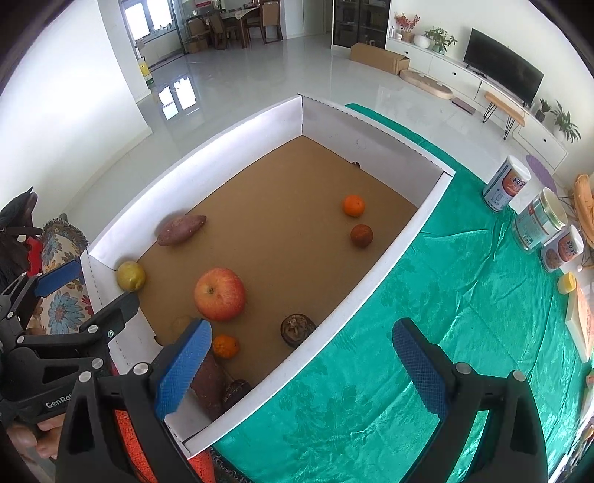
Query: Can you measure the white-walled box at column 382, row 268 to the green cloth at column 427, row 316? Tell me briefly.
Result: The distance is about 145 mm.
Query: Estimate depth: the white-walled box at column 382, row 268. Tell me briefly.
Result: Maybe 214 mm.
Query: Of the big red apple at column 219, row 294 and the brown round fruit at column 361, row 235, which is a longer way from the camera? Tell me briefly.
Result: The brown round fruit is the farther one.
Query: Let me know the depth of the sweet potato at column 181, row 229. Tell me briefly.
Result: Estimated at 321 mm.
